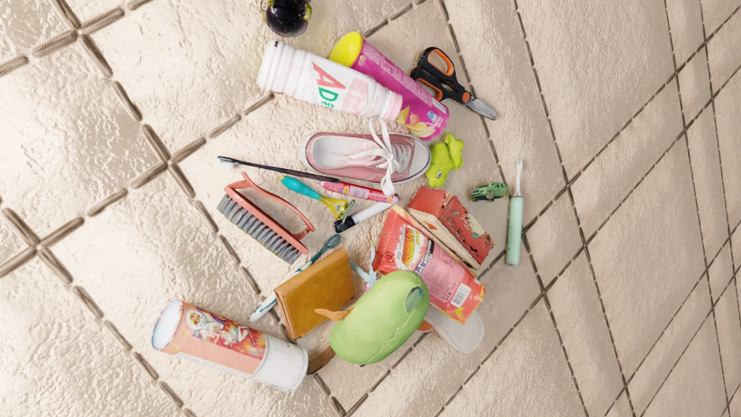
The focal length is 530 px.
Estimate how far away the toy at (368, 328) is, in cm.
83.2
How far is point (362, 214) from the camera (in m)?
0.862
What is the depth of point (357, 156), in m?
0.778
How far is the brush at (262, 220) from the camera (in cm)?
74.1
